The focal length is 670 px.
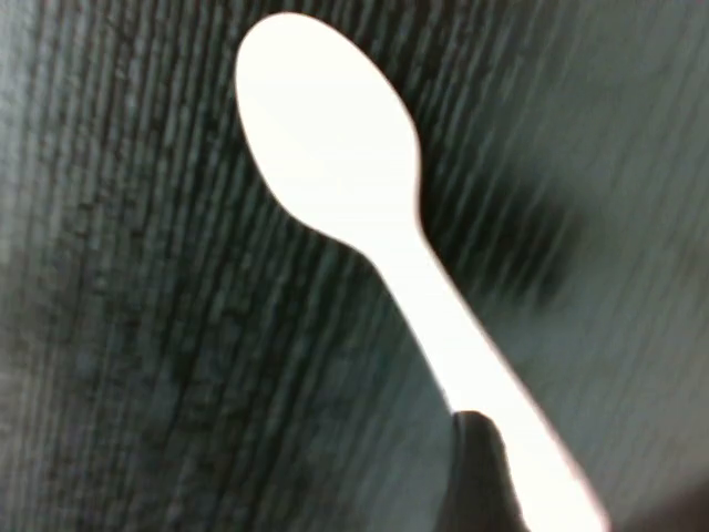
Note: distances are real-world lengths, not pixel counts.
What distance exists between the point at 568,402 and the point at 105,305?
0.129 meters

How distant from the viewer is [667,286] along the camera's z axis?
18.1 centimetres

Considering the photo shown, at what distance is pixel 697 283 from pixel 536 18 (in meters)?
0.082

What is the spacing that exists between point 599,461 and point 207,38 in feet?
0.517

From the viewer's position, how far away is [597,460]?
0.650ft

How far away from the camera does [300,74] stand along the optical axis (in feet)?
0.515

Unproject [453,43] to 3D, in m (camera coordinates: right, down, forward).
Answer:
(0.024, -0.055, 0.158)

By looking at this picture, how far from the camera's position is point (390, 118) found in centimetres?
16.2

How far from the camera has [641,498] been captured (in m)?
0.203

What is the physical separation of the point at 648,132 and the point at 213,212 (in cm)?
10.9

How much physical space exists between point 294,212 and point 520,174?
2.27 inches

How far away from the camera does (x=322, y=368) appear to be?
0.603ft

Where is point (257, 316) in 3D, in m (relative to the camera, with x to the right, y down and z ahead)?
(-0.025, 0.010, 0.178)

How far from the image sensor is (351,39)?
15.7cm

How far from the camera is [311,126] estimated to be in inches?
6.34

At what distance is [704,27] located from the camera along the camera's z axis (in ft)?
0.522

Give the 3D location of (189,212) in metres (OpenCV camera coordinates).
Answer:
(-0.040, -0.017, 0.168)
